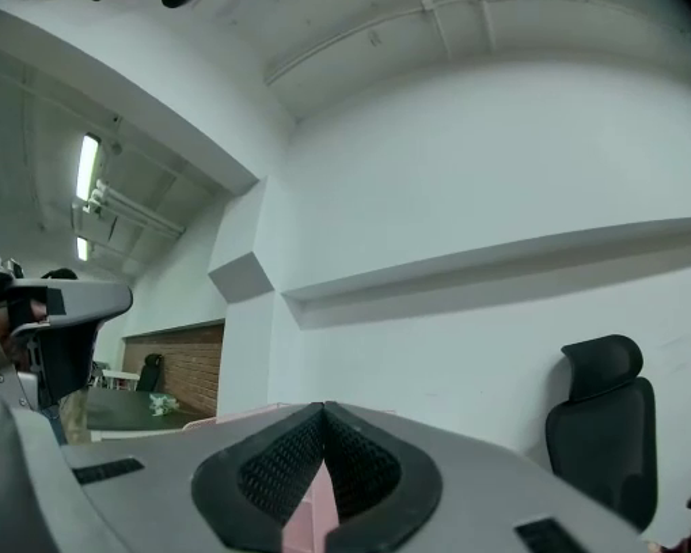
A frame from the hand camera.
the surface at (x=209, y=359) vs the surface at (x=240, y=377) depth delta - 495 mm
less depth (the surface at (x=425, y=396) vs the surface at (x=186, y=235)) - the surface at (x=425, y=396)
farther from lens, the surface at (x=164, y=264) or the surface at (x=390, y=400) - the surface at (x=164, y=264)
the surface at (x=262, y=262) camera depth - 882 mm
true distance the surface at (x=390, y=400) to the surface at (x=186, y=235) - 3000 mm
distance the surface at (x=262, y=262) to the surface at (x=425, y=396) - 869 mm
